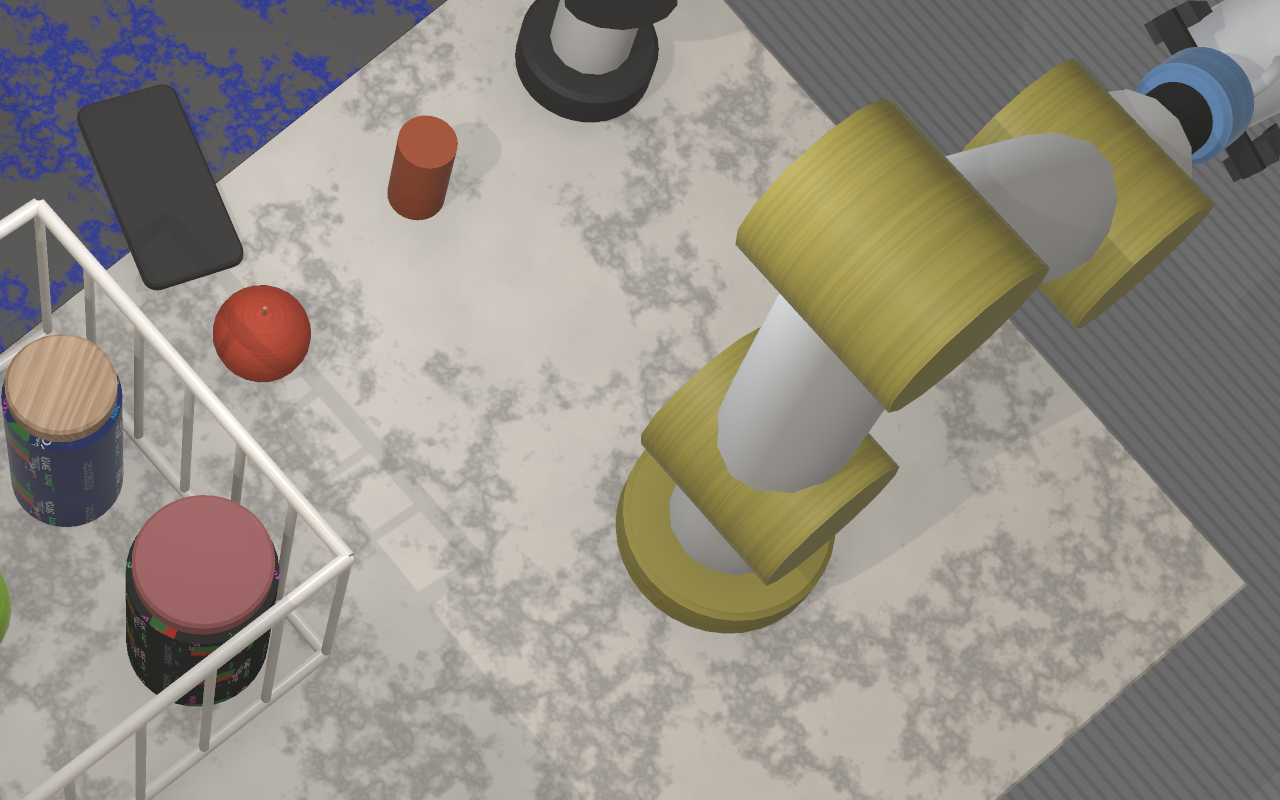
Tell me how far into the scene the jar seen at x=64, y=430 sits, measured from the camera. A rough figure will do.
140 cm.

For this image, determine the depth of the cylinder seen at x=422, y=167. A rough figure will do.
160 cm.

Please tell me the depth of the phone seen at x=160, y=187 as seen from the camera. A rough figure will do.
163 cm.

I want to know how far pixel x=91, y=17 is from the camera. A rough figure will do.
168 cm.

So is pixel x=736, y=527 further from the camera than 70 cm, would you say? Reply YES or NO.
YES.

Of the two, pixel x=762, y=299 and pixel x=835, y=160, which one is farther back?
Pixel x=762, y=299.

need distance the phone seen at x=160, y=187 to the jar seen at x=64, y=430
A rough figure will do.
28 cm.

